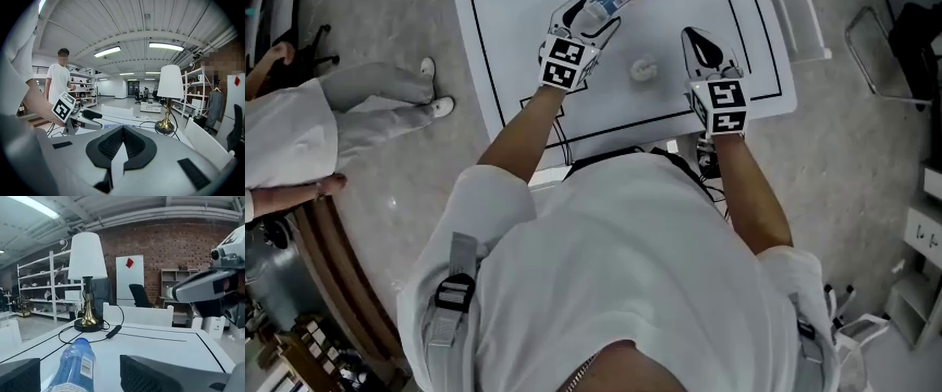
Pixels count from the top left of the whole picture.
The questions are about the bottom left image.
Please compare the bottle at (70, 382) and the surface at (168, 320) and say which is nearer to the camera. Reply in plain English. -> Should be the bottle at (70, 382).
From the bottle at (70, 382), how far is the surface at (41, 286)? Reply in plain English. -> I get 350cm.
I'd like the distance from the camera to the surface at (79, 300). Reply in plain English. -> Roughly 249cm from the viewpoint.
Camera distance of the surface at (147, 357)? Reply in plain English. -> The camera is 27cm from the surface at (147, 357).
Can you measure the surface at (147, 357) to the surface at (58, 225)? Reply in plain English. -> I get 330cm.
